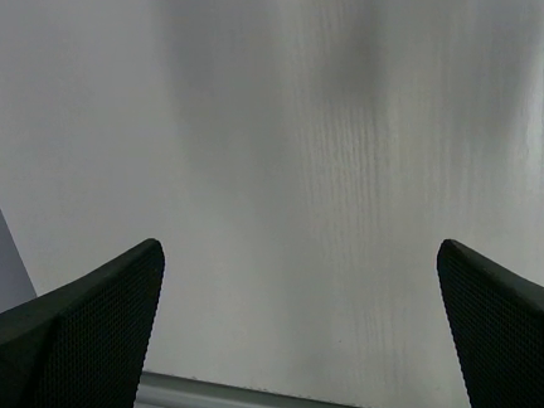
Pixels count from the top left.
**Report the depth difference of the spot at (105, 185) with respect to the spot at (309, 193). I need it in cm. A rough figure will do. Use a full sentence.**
Compared with the spot at (309, 193), the spot at (105, 185) is farther from the lens by 4 centimeters.

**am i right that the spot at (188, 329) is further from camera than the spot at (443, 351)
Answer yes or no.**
Yes.

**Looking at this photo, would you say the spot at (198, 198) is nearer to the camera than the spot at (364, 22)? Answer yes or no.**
No.

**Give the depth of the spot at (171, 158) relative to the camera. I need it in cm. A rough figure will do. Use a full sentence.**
The distance from the camera to the spot at (171, 158) is 24 centimeters.

